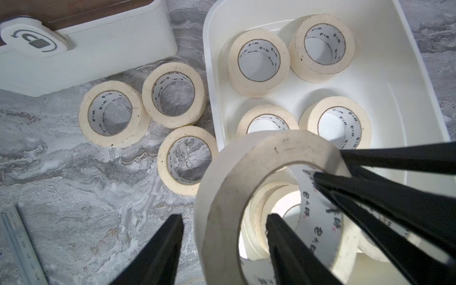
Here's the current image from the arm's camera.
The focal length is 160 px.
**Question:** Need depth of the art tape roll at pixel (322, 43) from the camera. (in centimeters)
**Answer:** About 33.9 centimeters

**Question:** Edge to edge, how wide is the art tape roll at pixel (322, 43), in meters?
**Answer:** About 0.113 meters

